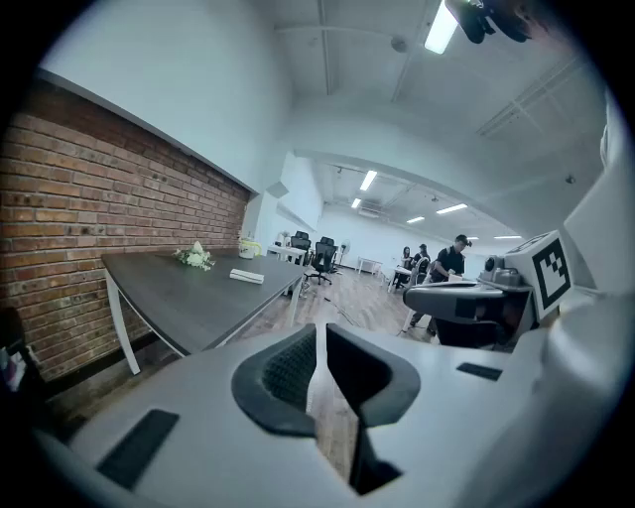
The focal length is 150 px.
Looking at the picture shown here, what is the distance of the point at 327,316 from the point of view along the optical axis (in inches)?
81.87

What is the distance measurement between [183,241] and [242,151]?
3.123 feet

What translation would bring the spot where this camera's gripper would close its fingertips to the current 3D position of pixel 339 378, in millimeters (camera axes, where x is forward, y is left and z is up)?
(-26, -7, -32)

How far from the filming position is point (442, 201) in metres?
3.621

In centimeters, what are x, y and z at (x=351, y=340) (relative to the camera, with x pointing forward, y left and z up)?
(7.9, -2.0, -5.2)

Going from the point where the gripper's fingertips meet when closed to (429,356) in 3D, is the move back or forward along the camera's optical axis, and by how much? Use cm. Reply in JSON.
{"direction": "back", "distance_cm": 6.2}

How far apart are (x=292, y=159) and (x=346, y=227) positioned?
12.442 feet

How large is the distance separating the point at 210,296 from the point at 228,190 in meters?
1.275

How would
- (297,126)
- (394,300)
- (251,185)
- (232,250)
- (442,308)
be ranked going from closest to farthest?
(442,308), (232,250), (251,185), (297,126), (394,300)

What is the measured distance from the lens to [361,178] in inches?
158.31

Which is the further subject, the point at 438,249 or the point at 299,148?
the point at 438,249

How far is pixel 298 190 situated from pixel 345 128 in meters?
1.554

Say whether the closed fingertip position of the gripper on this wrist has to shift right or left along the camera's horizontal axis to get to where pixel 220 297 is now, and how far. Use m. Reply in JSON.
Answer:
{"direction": "left", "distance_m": 0.348}

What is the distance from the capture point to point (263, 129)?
1.301 m

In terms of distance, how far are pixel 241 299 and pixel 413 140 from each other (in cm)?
250.6

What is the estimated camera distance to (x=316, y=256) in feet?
11.514

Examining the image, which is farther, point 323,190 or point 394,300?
point 323,190

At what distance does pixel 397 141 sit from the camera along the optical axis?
5.101ft

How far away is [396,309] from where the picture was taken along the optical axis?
2.903 m

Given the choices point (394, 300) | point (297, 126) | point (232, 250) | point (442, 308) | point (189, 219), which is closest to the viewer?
point (442, 308)

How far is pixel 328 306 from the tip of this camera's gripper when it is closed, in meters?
2.481

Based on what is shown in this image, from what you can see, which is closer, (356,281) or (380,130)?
(380,130)

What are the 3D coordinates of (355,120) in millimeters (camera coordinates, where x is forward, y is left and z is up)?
(1600, -501, 1785)

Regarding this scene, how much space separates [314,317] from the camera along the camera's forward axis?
1.939 metres

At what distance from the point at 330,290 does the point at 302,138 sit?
9.388ft

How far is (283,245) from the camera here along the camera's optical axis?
2.836 meters

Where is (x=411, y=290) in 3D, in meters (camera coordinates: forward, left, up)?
(0.138, -0.096, -0.039)
